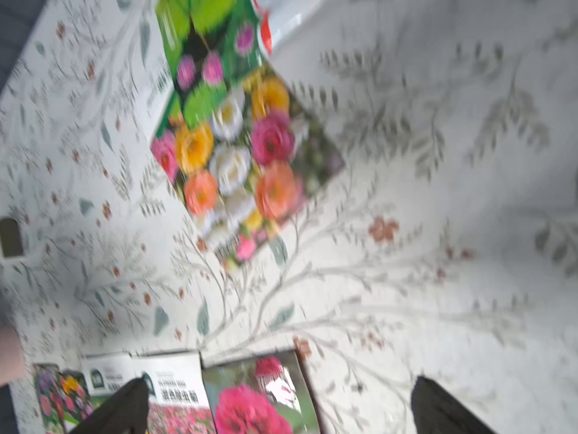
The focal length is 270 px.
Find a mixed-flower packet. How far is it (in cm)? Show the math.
Location: (246, 166)
Edge pixels: (209, 116), (284, 222)
Apparent size = √((284 − 209)² + (222 − 116)²) = 130 px
Physical size ≈ 9.4 cm
Depth = focal length × physical size ÷ apparent size = 270 × 9.4 ÷ 130 = 19.5 cm
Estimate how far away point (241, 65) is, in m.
0.182
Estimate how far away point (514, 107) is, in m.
0.114
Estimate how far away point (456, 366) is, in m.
0.133
